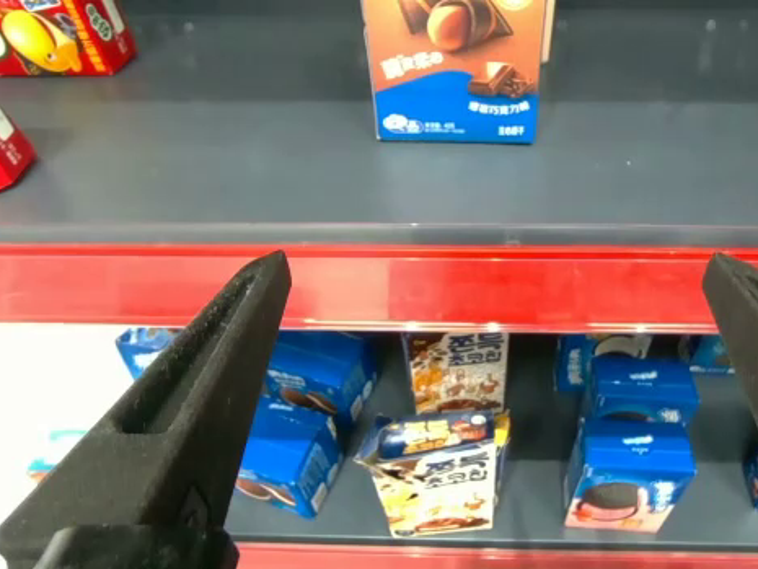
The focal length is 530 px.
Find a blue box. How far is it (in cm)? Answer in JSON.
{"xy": [455, 66], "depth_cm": 25.2}
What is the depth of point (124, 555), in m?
0.06
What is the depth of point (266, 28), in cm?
39.1
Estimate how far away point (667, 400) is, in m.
0.49
